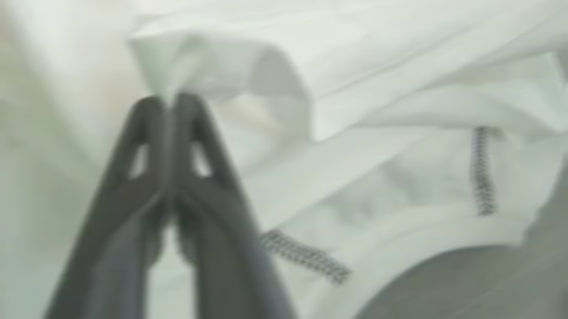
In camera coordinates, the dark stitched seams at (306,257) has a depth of 214mm.
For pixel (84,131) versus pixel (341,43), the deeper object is pixel (341,43).
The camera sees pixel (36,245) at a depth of 155mm.
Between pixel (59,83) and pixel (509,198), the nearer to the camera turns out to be pixel (59,83).
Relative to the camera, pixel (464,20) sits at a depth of 241mm.
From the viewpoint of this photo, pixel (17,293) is 149mm away.
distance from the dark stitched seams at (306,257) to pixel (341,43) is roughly 84mm
